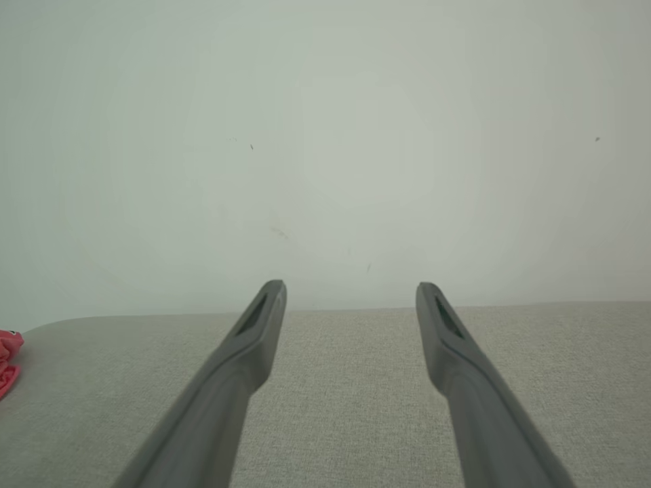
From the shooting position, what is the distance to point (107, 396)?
343 mm

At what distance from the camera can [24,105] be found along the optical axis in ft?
2.167

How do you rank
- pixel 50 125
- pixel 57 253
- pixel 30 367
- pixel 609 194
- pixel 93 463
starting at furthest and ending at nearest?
pixel 57 253 → pixel 50 125 → pixel 609 194 → pixel 30 367 → pixel 93 463

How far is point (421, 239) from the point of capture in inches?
22.56

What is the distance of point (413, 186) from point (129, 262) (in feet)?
1.973

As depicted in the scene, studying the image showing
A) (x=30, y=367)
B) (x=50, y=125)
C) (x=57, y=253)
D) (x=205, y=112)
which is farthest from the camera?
(x=57, y=253)

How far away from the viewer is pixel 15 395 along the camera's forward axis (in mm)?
371

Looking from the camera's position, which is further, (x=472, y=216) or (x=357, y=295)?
(x=357, y=295)

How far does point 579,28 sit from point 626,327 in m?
0.404

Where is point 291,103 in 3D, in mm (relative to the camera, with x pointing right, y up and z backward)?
(-55, 229, -548)

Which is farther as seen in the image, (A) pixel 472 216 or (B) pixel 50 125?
(B) pixel 50 125

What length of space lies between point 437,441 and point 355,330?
0.591 feet

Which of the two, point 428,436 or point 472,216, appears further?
point 472,216

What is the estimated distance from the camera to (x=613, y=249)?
503 millimetres

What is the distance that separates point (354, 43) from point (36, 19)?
1.872 feet

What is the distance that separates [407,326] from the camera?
0.401 metres

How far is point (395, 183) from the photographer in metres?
0.552

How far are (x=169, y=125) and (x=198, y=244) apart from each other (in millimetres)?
224

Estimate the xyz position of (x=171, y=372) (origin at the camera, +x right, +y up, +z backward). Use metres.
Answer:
(-0.163, -0.137, -0.366)

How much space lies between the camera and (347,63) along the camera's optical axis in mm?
509

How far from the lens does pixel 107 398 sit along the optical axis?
34.1 centimetres

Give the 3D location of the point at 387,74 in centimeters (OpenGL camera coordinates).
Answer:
(9.4, 25.8, -50.0)

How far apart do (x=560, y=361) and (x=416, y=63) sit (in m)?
0.437
